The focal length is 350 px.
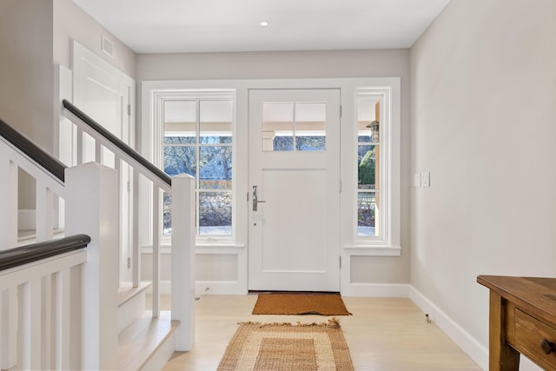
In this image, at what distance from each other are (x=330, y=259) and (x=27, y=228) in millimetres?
2421

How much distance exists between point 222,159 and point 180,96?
767mm

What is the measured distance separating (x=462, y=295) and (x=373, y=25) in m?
2.13

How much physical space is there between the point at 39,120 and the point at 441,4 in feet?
9.44

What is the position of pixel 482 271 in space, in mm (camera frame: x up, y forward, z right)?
(-500, 2014, 1190)

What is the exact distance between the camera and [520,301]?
1.00m

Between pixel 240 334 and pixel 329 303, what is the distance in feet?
3.10

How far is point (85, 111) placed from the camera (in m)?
2.59

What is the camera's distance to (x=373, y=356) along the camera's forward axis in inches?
84.7

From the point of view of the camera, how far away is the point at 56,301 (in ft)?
3.50

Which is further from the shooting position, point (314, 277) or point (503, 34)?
point (314, 277)

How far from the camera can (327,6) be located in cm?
251

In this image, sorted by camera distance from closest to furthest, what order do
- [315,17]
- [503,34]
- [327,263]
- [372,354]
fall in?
[503,34]
[372,354]
[315,17]
[327,263]

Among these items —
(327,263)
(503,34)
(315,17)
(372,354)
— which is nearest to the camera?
(503,34)

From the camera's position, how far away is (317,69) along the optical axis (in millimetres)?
3309

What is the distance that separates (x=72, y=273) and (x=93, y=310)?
0.46 feet

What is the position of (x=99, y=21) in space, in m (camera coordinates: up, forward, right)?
(1.30, 2.75, -1.42)

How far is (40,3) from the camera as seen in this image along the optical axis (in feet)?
7.44

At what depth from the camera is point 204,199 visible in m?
3.48

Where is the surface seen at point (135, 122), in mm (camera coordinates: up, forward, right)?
(608, 3367, -1389)

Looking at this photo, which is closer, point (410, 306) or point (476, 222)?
point (476, 222)

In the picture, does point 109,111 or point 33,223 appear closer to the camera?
point 33,223

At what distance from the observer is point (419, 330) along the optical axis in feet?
8.29
